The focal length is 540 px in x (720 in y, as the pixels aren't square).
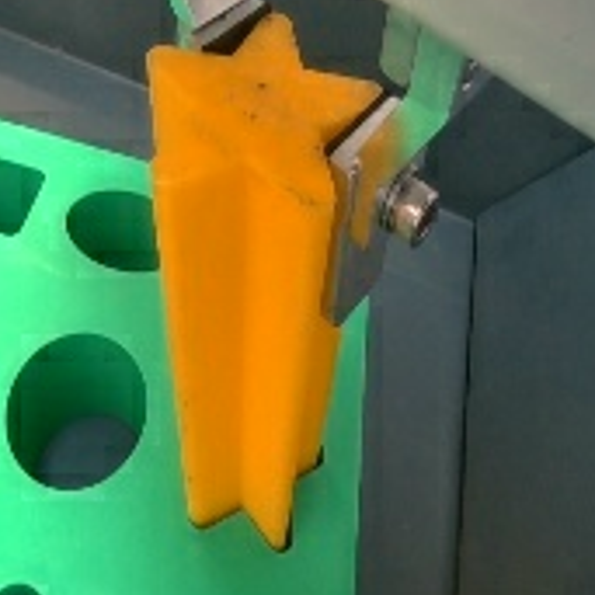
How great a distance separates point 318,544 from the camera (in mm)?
172

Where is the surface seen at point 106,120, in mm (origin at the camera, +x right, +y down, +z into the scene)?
(-127, -89, 358)

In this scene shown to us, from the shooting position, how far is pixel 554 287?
297 millimetres

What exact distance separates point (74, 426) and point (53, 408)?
0.013 meters

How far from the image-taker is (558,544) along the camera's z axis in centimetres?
22.1

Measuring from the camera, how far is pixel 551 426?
25.3 cm

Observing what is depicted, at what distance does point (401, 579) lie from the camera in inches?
9.46

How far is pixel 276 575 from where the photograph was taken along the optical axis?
16.5cm

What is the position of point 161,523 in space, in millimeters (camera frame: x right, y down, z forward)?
(-43, 54, 168)

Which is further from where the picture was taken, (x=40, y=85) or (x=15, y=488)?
(x=40, y=85)

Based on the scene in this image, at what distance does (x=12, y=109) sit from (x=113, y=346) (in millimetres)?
203

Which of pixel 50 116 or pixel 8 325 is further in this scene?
pixel 50 116

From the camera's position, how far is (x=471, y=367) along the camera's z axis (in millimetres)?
303

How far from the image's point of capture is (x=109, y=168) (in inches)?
10.17

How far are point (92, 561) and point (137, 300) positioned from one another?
0.287 feet

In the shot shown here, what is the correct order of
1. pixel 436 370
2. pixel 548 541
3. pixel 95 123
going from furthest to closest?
1. pixel 95 123
2. pixel 436 370
3. pixel 548 541

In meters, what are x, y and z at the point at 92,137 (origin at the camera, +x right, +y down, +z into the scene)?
(-0.133, -0.078, 0.348)

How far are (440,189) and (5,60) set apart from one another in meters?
0.304

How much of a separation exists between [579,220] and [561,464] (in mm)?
119

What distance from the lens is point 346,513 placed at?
180 mm

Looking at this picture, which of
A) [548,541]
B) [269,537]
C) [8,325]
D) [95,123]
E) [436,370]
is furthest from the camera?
[95,123]

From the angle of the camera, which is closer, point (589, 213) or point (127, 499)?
point (127, 499)

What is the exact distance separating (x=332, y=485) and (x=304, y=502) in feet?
0.041
